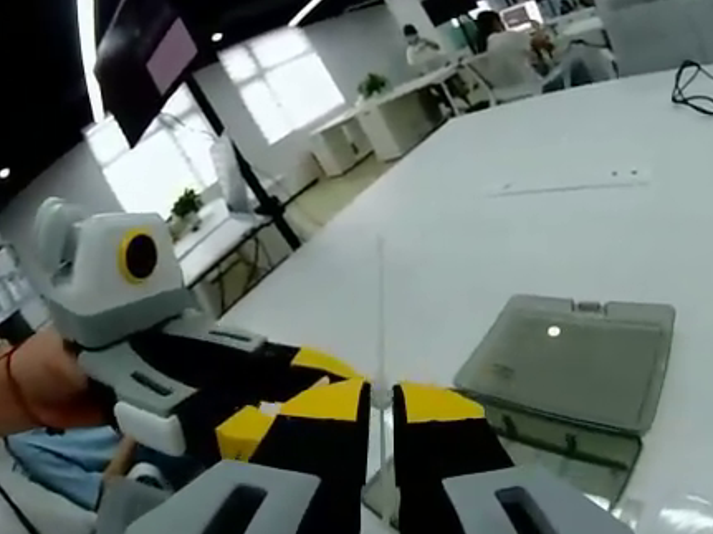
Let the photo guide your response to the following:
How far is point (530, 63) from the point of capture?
169.4 cm

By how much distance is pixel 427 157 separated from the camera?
940 mm

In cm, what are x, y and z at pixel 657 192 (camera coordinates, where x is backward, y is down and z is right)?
(-32.2, -8.4, 39.0)

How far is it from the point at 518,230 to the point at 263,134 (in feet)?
16.65

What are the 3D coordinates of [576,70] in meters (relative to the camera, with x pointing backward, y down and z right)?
(-1.686, -1.257, 1.437)

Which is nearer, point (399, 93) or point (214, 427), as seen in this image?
point (214, 427)

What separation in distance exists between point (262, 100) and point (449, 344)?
5371 mm

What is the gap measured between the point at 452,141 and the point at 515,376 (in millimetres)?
846

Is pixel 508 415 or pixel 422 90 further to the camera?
pixel 422 90

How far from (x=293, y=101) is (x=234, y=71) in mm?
1087

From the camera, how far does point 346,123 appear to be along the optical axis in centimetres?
452.0

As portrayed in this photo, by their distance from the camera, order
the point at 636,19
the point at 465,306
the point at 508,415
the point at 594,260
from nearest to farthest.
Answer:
the point at 508,415
the point at 594,260
the point at 465,306
the point at 636,19

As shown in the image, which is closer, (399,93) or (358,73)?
(399,93)

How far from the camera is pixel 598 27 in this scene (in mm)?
1583

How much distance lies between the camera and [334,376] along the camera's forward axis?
0.550 feet

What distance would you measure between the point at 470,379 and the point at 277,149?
5.22 meters

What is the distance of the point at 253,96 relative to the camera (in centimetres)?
472.2

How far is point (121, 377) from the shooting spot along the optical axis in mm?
123

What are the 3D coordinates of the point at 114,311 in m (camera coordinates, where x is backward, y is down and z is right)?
(-0.143, 0.026, -0.119)

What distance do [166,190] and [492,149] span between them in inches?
182.79

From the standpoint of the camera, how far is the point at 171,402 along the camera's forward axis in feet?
0.38

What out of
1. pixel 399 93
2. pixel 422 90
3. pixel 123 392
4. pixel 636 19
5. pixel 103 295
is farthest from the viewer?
pixel 422 90

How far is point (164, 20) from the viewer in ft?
1.89
